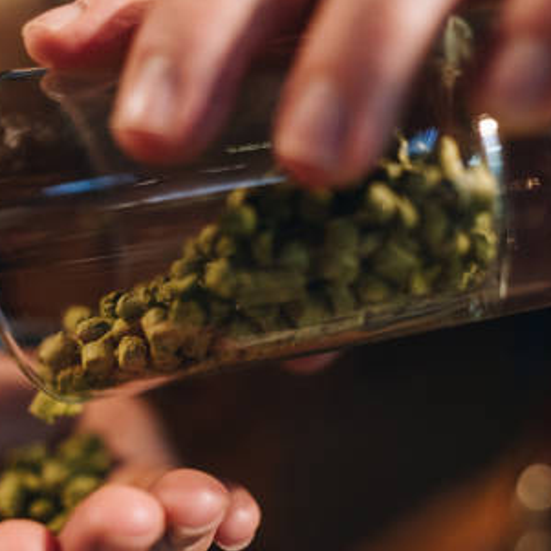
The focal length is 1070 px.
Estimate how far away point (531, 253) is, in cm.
20.4
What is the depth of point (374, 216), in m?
0.182
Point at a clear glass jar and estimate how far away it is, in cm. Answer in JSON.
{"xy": [253, 229], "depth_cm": 18.5}
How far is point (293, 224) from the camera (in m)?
0.185
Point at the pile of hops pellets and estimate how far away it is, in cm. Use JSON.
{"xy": [286, 273], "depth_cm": 18.5}
